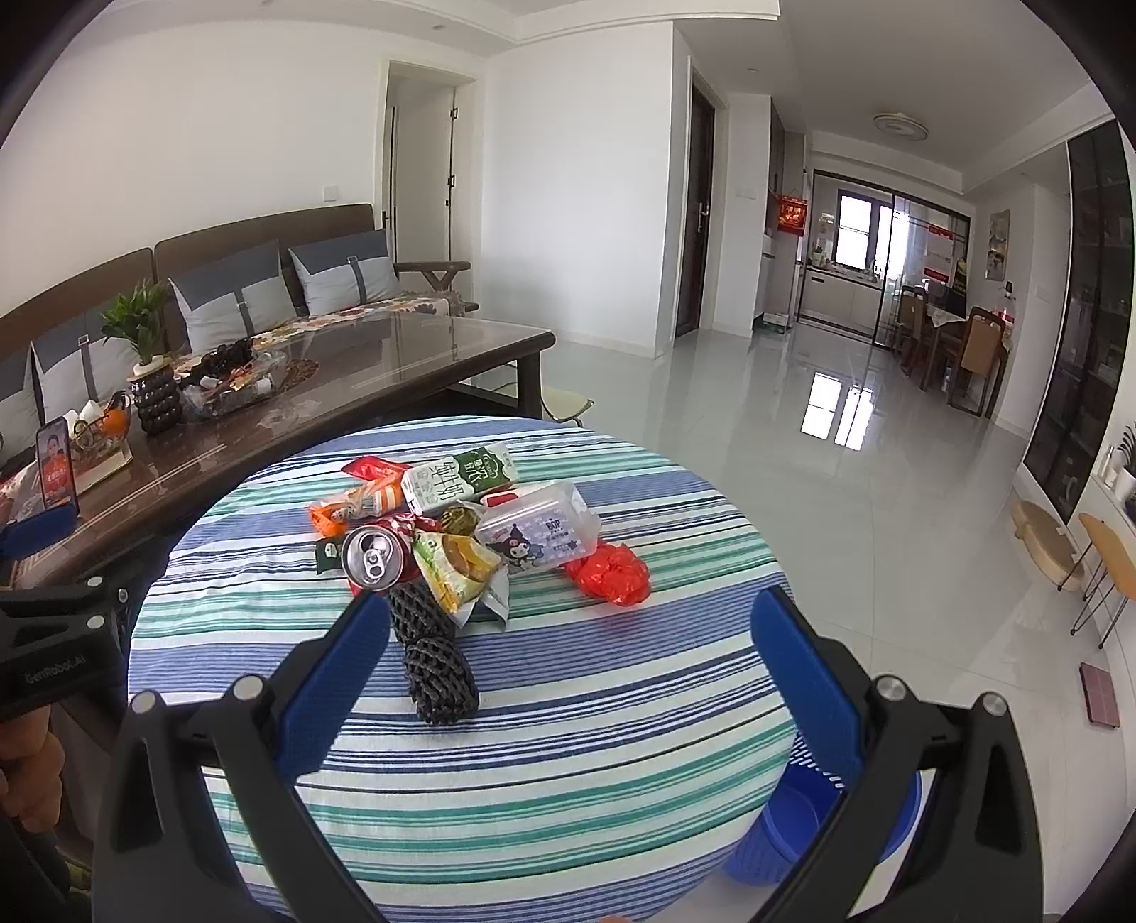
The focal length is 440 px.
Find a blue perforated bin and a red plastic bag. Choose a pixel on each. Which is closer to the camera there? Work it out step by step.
Blue perforated bin: at (802, 799), depth ≈ 19.3 cm
Red plastic bag: at (613, 575), depth ≈ 32.8 cm
Comparison: 19.3 < 32.8
Answer: blue perforated bin
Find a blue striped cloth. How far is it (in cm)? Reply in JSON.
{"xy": [629, 741], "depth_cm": 24.4}
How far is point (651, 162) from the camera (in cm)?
202.8
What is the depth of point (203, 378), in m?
0.57
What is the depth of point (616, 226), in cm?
232.7
